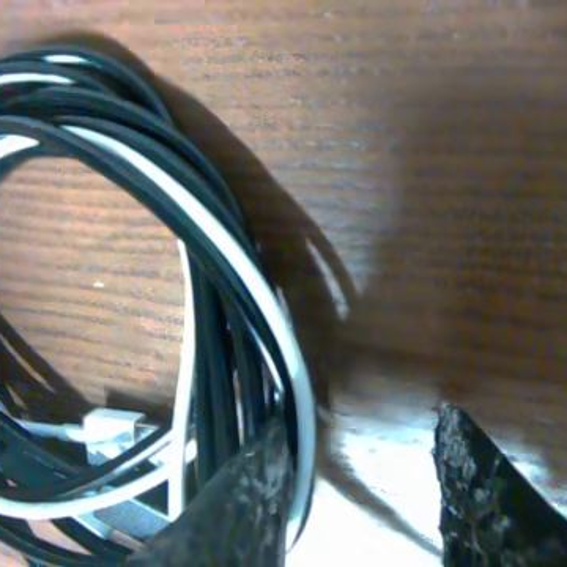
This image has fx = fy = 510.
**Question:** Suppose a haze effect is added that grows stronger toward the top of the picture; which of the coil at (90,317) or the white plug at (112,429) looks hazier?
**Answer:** The coil.

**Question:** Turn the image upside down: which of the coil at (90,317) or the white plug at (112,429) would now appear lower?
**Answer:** The coil.

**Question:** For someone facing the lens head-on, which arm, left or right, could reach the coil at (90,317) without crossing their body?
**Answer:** Right.

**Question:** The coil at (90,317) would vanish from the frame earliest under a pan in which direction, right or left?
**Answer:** Right.

